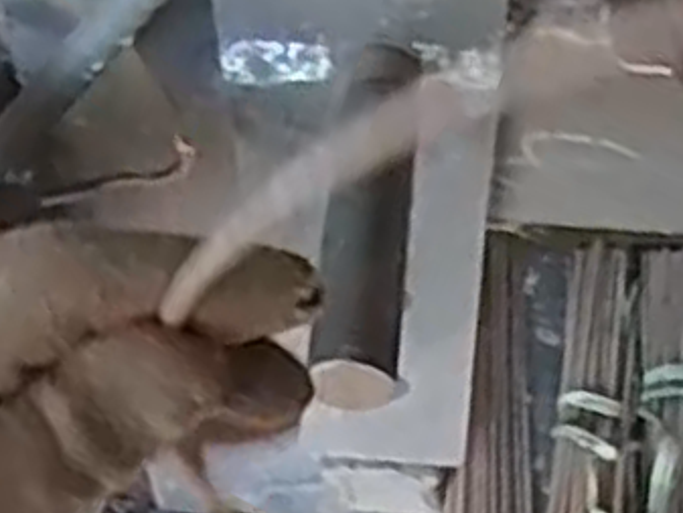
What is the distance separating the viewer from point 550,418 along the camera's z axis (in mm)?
1080

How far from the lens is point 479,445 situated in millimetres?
1063

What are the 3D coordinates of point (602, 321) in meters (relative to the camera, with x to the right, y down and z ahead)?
(0.209, 0.052, 1.123)

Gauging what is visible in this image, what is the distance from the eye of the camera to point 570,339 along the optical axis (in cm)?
111.6

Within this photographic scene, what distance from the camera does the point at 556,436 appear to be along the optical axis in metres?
1.062

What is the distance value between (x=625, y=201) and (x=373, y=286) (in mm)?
208

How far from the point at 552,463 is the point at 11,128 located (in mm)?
557

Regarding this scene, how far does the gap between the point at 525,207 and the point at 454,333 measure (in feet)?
0.376

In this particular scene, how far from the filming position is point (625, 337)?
43.69 inches

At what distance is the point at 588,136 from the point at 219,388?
40.0 centimetres

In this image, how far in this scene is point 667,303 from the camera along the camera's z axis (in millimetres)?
1118

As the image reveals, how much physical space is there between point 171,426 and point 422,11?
1.062 feet

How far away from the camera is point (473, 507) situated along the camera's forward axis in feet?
3.388

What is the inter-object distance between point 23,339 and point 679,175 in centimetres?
45.2

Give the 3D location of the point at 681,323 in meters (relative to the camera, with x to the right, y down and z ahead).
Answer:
(0.268, 0.053, 1.102)

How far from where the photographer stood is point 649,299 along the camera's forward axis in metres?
1.124

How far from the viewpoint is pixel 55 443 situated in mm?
288

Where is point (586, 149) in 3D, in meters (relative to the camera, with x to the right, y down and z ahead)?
(0.117, -0.051, 0.666)
